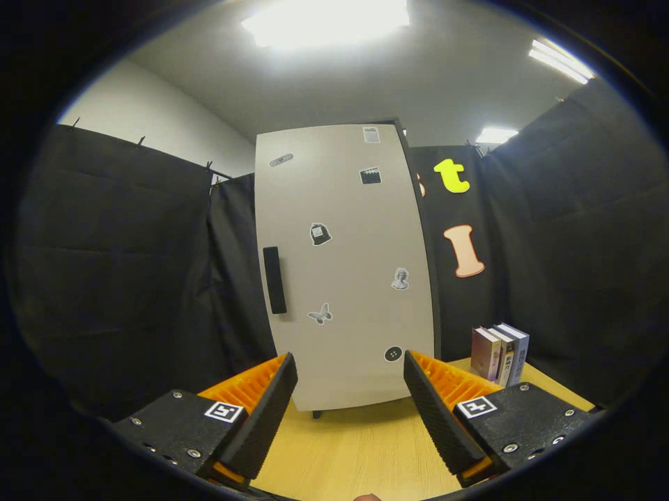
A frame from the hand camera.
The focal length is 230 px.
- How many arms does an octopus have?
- An octopus has eight arms.
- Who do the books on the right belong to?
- I can't tell from the photo who owns the books.
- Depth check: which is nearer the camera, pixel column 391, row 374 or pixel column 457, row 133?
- pixel column 391, row 374
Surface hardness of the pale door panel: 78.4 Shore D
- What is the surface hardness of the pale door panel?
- 78.4 Shore D
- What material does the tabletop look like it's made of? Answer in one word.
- Wood
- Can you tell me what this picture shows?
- A two-fingered gripper with orange and black jaws faces a pale upright panel with a dark handle and several stickers, with books and dark curtains around it.
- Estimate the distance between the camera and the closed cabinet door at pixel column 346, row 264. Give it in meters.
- 0.356m
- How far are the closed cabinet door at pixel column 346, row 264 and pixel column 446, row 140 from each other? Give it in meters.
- 3.165m
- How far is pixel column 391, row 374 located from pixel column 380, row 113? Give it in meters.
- 2.772m
